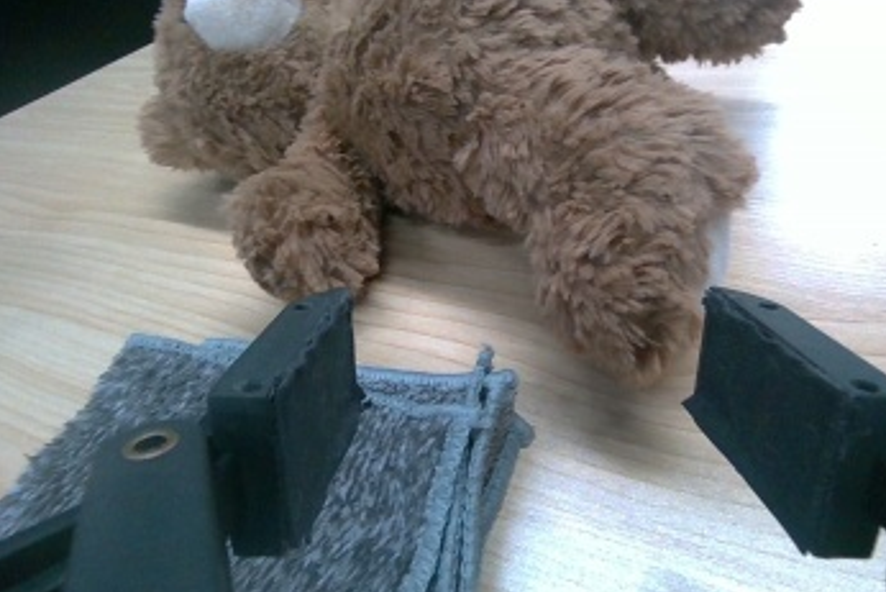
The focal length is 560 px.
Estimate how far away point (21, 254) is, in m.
0.31
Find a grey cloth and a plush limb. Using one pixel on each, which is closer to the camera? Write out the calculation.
Grey cloth: at (416, 495), depth ≈ 14.1 cm
Plush limb: at (303, 206), depth ≈ 20.5 cm
Comparison: 14.1 < 20.5
Answer: grey cloth
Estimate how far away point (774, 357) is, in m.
0.08
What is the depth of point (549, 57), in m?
0.18
